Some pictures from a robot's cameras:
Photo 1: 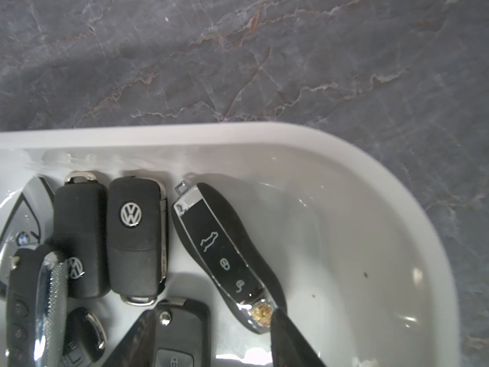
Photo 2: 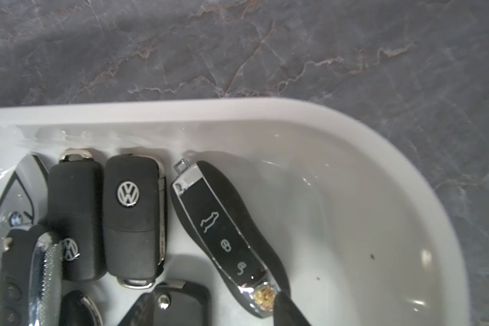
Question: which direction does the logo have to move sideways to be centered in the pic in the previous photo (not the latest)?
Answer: right

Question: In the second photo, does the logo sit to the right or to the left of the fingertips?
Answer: left

